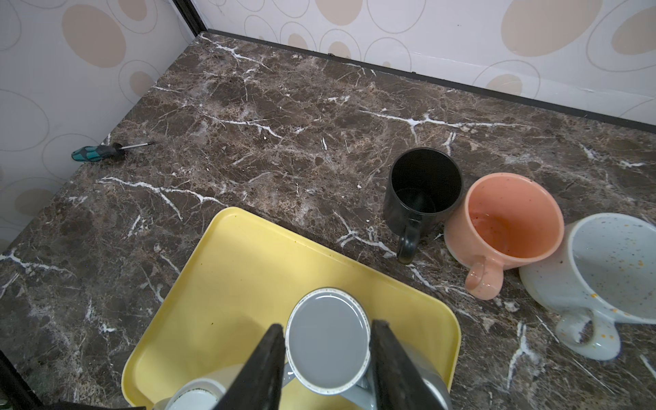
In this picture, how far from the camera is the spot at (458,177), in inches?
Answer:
The depth is 10.1 in.
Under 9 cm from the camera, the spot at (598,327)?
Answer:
No
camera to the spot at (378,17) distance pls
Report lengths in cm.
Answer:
43.3 cm.
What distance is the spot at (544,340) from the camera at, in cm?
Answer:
It's about 26.6 cm away.
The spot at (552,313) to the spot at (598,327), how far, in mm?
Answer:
roughly 90 mm
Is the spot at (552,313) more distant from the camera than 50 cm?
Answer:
No
